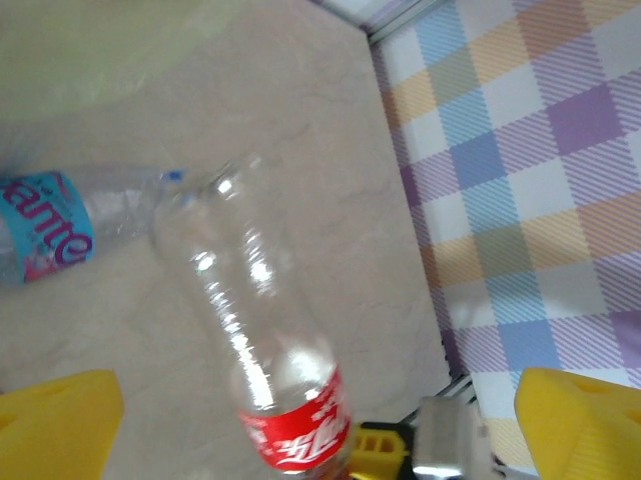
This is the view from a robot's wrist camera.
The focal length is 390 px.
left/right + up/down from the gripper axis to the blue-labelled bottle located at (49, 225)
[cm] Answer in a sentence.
Move 17.2 cm to the left and 2.9 cm down.

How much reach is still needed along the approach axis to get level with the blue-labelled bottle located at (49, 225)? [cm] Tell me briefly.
16.4 cm along the approach axis.

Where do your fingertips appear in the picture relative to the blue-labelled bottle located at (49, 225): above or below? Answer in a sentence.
The fingertips appear below the blue-labelled bottle located at (49, 225) in the picture.

